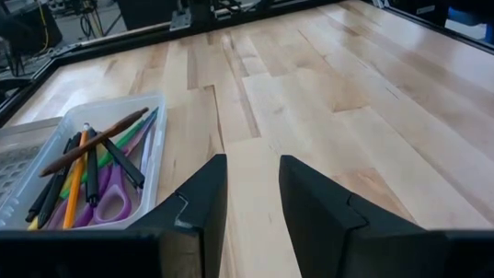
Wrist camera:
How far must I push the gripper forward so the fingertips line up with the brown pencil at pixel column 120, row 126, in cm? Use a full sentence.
Measured along the approach axis, the fingertips are short of the brown pencil at pixel column 120, row 126 by 25.4cm.
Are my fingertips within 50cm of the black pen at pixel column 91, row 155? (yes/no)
Yes.
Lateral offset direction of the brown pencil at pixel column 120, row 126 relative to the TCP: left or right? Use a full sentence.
To center on the brown pencil at pixel column 120, row 126, the arm must translate left.
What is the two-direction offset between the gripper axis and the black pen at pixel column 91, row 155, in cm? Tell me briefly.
Move 16.1cm left and 9.9cm down.
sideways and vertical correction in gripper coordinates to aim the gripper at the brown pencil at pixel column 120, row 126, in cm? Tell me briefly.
Move 14.6cm left and 8.7cm down.
